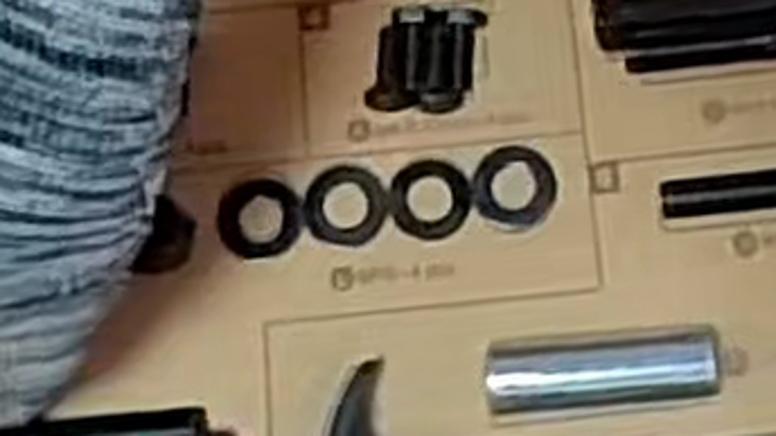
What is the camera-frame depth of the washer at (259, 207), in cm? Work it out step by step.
Opposite edges: (215, 218), (302, 218)
True span parallel to the image plane ≈ 2.0 cm
Span in the image = 302 - 215 = 87 px
Focal length ≈ 1650 px
Depth = focal length × true span / span in the image = 1650 × 2.0 / 87 = 37.9 cm
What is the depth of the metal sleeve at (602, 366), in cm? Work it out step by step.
Opposite edges: (482, 380), (722, 361)
True span parallel to the image plane ≈ 5.4 cm
Span in the image = √((722 - 482)² + (380 - 361)²) = 241 px
Depth = focal length × true span / span in the image = 1650 × 5.4 / 241 = 37.0 cm
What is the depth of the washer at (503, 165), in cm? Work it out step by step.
Opposite edges: (471, 187), (558, 187)
True span parallel to the image plane ≈ 2.0 cm
Span in the image = 558 - 471 = 87 px
Depth = focal length × true span / span in the image = 1650 × 2.0 / 87 = 37.9 cm
